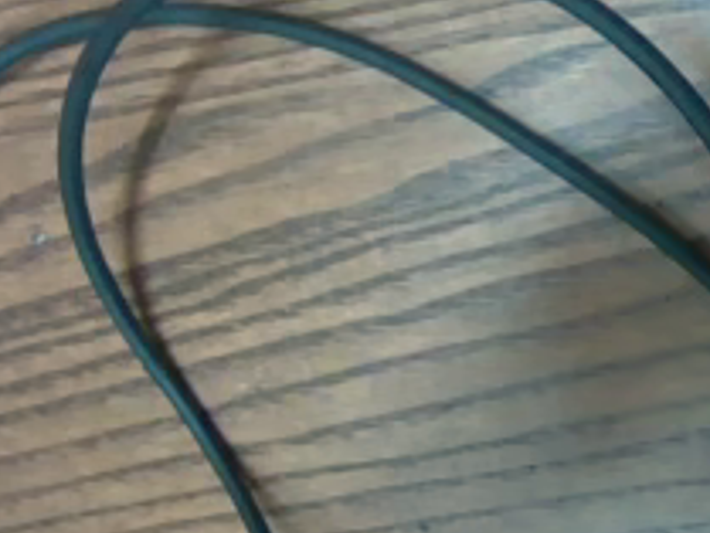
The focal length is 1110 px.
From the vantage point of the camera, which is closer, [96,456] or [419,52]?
[419,52]

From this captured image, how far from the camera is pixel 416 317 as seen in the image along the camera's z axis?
216 millimetres

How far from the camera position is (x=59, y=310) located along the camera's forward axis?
0.248m

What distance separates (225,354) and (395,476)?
43 millimetres

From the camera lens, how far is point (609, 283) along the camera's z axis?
0.200 metres

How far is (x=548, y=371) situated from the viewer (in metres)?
0.207

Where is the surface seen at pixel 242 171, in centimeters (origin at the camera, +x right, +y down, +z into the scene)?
(-2.0, -1.8, 22.6)

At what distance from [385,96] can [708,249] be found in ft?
0.217

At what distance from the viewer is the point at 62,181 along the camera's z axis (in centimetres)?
23.8

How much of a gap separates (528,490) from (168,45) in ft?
0.361

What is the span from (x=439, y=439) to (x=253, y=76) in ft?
0.256

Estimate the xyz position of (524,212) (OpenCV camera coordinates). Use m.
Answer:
(0.032, -0.010, 0.205)

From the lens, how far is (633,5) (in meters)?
0.192

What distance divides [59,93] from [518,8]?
95mm

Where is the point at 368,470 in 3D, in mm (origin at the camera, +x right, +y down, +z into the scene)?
(3, 41, 225)

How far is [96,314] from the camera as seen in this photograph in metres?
0.244

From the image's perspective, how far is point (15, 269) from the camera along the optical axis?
0.822 feet

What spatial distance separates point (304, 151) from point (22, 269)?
0.069m

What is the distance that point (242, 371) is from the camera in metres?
0.233
